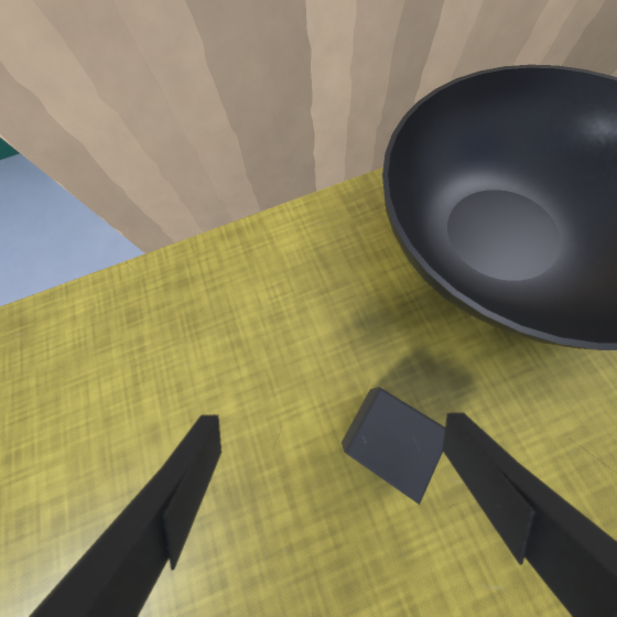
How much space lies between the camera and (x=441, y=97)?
6.70 inches

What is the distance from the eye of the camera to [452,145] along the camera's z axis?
0.192 metres

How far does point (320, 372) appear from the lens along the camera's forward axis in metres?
0.167

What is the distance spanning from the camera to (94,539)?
14.6 cm

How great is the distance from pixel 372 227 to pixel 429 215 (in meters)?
0.040

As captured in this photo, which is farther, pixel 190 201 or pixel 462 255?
pixel 190 201

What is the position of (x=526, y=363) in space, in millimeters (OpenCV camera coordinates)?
(130, 33, 161)

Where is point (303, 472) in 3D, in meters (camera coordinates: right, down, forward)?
(-0.003, 0.091, 0.150)

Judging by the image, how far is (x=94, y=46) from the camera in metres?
0.329

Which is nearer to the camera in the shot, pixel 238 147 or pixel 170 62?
pixel 170 62

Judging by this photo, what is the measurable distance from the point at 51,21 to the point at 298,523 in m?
0.542

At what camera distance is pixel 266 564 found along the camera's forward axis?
0.138 metres

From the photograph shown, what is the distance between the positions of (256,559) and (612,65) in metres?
1.218

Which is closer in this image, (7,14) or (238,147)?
(7,14)

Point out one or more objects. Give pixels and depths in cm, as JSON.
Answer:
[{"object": "bowl", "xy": [513, 199], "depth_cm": 19.3}, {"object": "block", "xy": [396, 442], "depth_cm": 12.2}]

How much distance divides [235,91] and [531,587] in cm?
60.6

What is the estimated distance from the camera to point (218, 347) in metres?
0.176

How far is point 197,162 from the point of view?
50.8 centimetres
